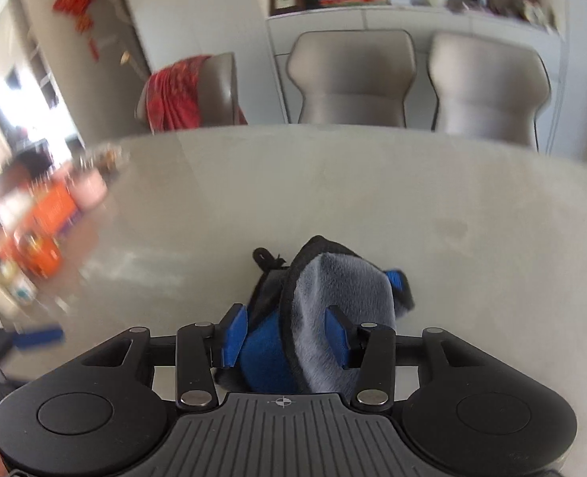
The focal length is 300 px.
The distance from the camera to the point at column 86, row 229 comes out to 0.450 m.
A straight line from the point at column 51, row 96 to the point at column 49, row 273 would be 2.709 m long.
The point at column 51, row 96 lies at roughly 1.832 m from the camera.
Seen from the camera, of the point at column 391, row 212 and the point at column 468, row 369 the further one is the point at column 391, row 212.
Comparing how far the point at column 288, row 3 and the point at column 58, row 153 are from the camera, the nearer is the point at column 288, row 3.
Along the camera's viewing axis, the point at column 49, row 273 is 0.371 m out.
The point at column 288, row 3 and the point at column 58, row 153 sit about 2.954 m from each other.
